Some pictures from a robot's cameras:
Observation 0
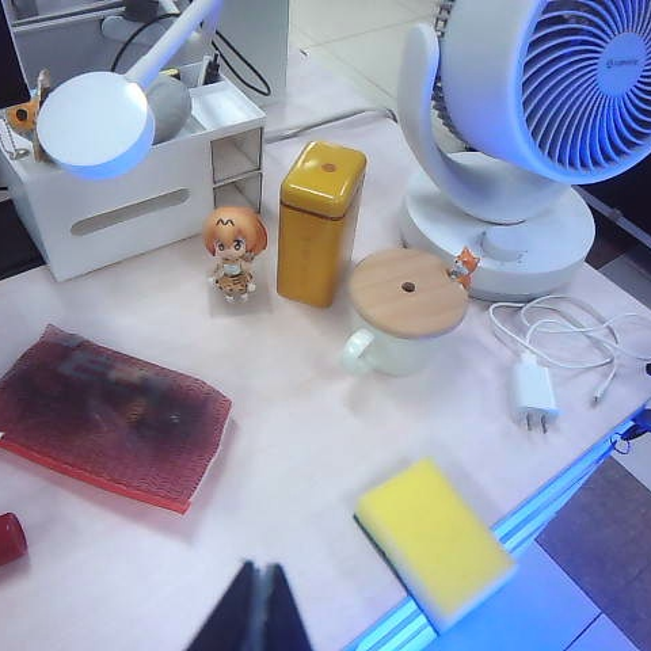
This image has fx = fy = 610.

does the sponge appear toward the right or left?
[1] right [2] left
1
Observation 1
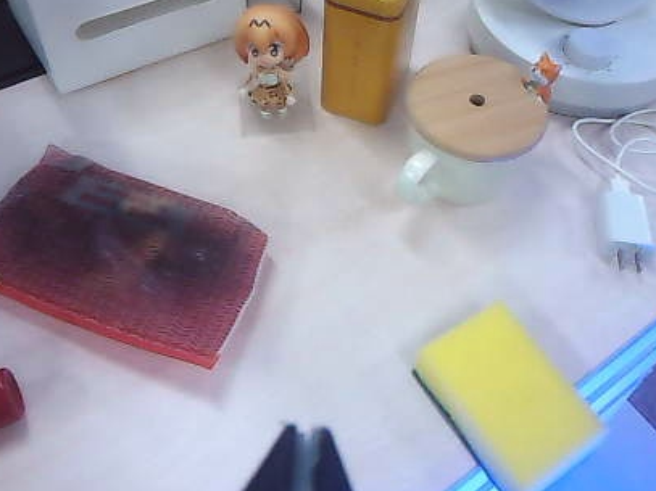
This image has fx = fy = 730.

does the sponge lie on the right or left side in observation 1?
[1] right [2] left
1
